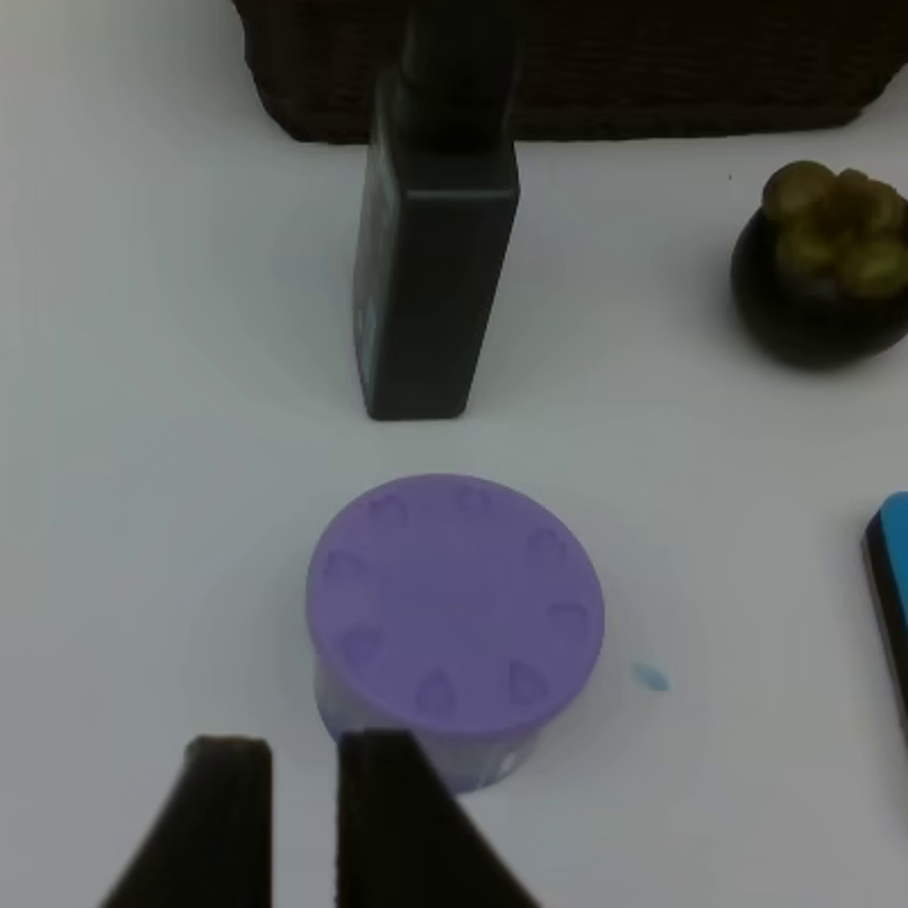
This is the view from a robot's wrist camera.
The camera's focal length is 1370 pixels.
### Splitting the picture with one vertical line so the bottle located at (438, 257) and the mangosteen located at (832, 266) land on different sides, which side gets the mangosteen located at (832, 266): left or right?
right

### With col = int(2 * x / width), which index would the mangosteen located at (832, 266) get, column 0 or column 1?
column 1

